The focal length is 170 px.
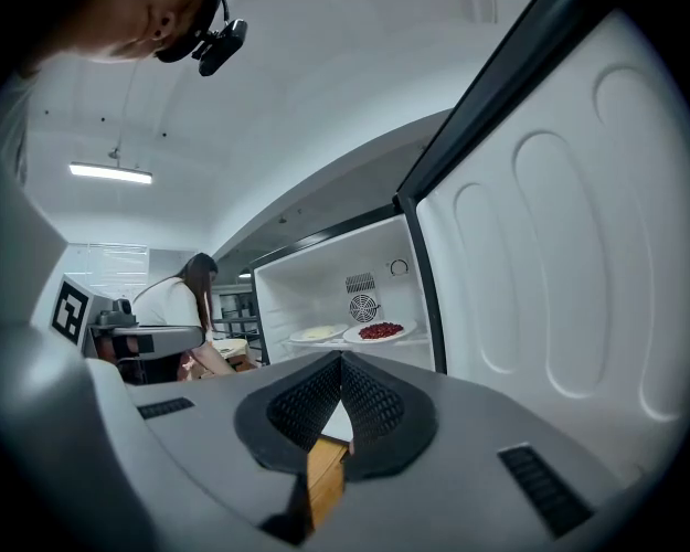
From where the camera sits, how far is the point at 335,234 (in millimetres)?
278

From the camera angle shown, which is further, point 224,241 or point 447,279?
point 224,241

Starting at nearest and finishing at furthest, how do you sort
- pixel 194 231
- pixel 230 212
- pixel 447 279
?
1. pixel 447 279
2. pixel 230 212
3. pixel 194 231

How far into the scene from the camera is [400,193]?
0.18 meters

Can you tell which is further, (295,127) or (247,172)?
(247,172)

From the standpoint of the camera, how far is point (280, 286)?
0.45 meters

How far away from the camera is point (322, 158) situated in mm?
1245

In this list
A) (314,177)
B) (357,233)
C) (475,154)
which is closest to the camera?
(475,154)

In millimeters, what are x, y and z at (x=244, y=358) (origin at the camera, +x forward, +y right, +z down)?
(1456, -1018, 844)

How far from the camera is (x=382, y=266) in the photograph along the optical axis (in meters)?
0.45

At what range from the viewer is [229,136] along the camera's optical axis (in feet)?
5.76

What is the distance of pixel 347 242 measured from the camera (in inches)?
11.26

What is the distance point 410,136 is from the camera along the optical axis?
0.98 metres

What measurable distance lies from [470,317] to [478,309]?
11 mm

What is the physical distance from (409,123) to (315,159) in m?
0.83

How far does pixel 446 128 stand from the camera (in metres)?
0.09

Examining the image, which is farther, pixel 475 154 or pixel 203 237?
pixel 203 237

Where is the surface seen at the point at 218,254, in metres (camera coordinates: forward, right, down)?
(2.552, -2.274, -0.375)

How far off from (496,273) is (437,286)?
0.06m

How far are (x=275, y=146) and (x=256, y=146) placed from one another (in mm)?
518

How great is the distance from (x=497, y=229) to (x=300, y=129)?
2.10m

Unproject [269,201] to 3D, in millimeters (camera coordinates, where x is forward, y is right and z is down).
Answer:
(1607, -805, -797)

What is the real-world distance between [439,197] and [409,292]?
32.7 centimetres
